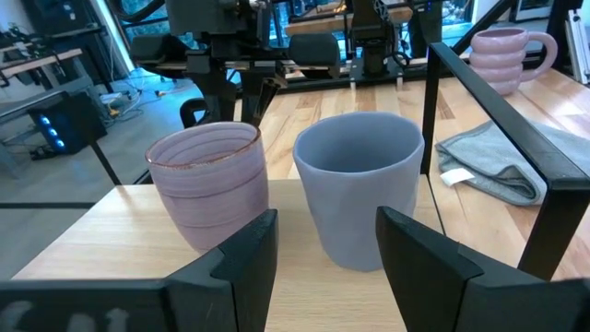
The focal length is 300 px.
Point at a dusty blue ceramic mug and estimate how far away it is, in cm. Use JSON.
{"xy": [359, 150], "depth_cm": 25.1}
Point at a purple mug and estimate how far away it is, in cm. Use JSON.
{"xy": [207, 164], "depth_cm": 19.2}
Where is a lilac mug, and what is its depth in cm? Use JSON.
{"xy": [496, 56], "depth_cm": 52.7}
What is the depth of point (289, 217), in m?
0.306
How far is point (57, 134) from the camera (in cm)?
279.4
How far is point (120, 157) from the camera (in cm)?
271.9
